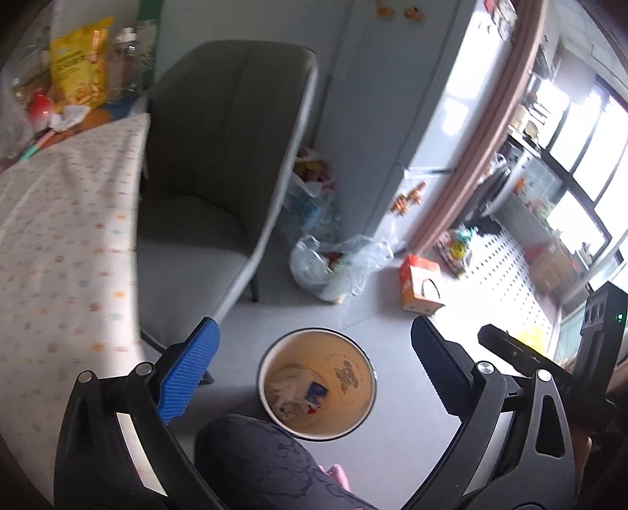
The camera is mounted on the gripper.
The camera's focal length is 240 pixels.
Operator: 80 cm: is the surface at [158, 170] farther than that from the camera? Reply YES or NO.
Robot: NO
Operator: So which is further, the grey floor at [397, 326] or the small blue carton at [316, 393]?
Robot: grey floor
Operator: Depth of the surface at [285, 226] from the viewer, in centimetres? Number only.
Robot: 108.6
